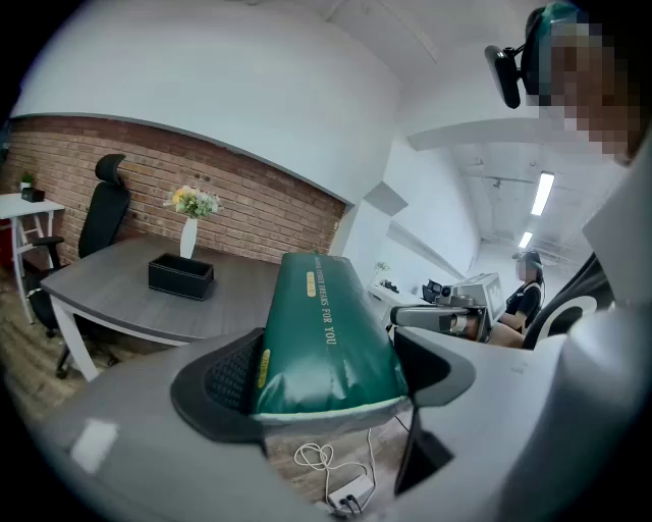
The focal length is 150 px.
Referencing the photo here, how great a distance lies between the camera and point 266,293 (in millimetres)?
696

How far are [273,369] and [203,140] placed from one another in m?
1.312

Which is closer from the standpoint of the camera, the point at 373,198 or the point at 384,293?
the point at 373,198

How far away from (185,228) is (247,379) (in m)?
0.892

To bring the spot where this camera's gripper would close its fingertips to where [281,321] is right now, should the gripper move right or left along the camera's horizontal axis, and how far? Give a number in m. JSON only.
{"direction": "left", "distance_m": 0.036}

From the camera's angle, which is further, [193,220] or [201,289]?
[193,220]

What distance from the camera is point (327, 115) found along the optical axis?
0.900 m

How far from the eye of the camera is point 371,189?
1099 millimetres

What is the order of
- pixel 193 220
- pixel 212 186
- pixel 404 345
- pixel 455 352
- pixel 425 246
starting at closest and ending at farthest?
pixel 455 352 → pixel 404 345 → pixel 193 220 → pixel 212 186 → pixel 425 246

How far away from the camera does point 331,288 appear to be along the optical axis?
0.369 ft

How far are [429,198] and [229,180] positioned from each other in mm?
2183

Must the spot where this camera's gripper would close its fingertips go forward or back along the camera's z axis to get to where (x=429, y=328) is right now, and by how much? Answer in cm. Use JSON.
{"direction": "forward", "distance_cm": 6.2}

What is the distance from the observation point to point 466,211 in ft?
8.120

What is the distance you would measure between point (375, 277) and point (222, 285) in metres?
1.496

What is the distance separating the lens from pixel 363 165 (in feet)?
3.734

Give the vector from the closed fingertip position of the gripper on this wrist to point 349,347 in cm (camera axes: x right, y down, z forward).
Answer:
(0.3, -0.8, -3.8)

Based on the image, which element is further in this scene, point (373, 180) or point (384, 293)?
point (384, 293)

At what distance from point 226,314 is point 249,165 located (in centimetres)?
96.7

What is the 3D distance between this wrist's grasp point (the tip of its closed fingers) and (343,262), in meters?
0.059

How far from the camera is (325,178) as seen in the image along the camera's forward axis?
1039 millimetres

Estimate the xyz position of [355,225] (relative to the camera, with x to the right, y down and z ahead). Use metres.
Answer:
(0.222, -0.265, 1.212)

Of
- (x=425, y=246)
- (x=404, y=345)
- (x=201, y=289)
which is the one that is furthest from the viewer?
(x=425, y=246)

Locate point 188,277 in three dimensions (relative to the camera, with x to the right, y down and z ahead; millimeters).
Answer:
(-454, 63, 402)

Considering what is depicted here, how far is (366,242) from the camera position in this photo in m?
1.308

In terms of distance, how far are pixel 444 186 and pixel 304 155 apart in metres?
2.163

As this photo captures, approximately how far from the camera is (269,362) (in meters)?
0.066

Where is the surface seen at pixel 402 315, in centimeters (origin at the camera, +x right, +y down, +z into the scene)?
(10.1, 7.7, 18.8)
